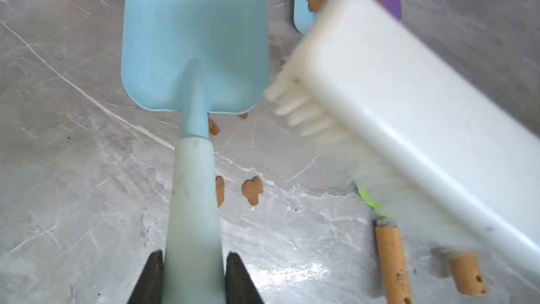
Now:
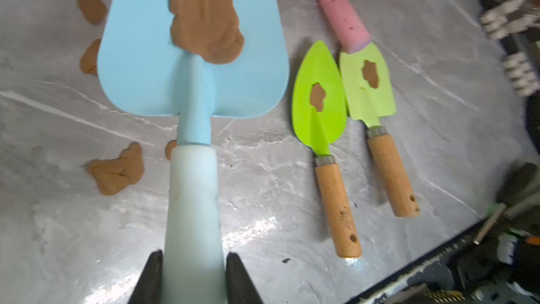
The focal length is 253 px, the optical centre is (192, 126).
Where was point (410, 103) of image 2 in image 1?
hidden
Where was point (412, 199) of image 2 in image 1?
[479, 279]
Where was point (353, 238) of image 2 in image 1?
[407, 301]
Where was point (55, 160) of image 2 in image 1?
[162, 180]
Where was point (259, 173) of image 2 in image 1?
[320, 221]
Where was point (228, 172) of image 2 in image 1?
[292, 215]
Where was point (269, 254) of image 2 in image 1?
[322, 296]
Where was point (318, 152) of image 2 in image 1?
[378, 213]
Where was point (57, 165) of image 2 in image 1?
[162, 184]
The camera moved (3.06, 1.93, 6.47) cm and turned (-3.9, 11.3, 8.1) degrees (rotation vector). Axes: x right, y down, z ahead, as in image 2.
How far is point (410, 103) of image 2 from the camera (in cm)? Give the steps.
Same point in image 1: hidden, so can't triangulate
Estimated depth ≈ 31.5 cm
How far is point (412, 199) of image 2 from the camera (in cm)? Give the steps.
Same point in image 1: (479, 279)
Lens distortion: small, but non-square pixels can throw off triangulation
Estimated depth ≈ 25.7 cm
